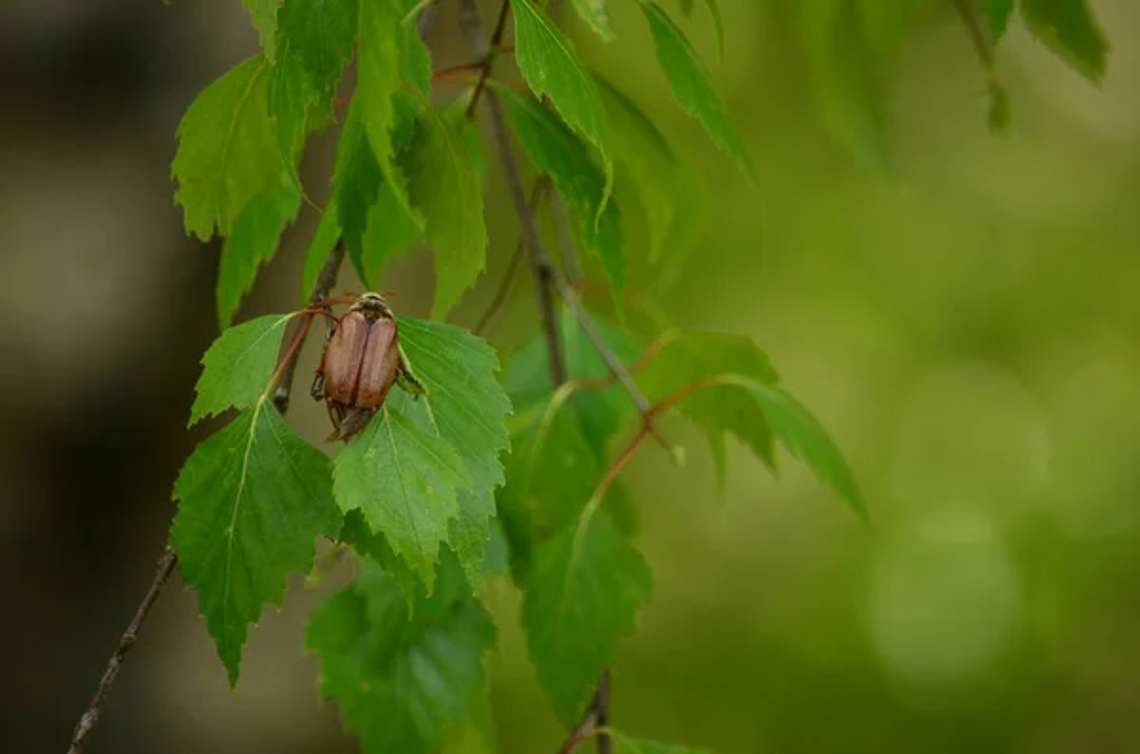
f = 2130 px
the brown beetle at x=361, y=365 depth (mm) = 376
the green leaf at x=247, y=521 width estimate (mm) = 29
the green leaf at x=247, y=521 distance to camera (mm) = 393
